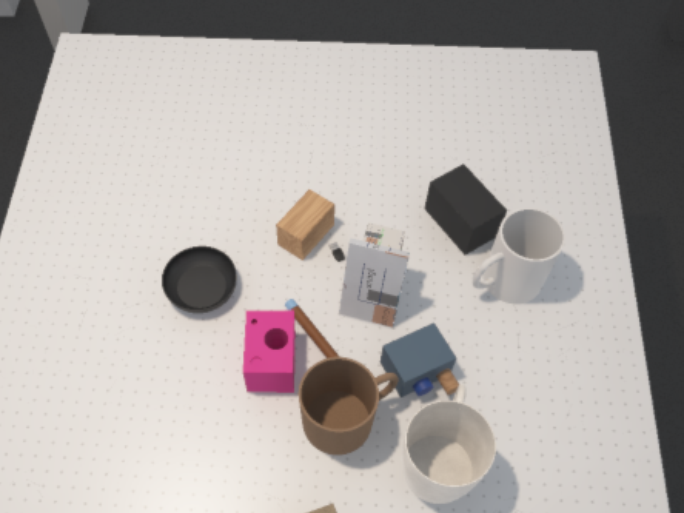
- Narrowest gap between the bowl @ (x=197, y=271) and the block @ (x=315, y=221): 7 centimetres
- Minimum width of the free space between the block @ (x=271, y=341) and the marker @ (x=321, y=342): 1 centimetre
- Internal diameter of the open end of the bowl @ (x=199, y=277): 10 centimetres
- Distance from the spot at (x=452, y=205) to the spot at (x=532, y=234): 11 centimetres
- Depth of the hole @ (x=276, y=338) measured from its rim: 6 centimetres
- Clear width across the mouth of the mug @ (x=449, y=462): 10 centimetres
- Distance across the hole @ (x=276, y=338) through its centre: 3 centimetres
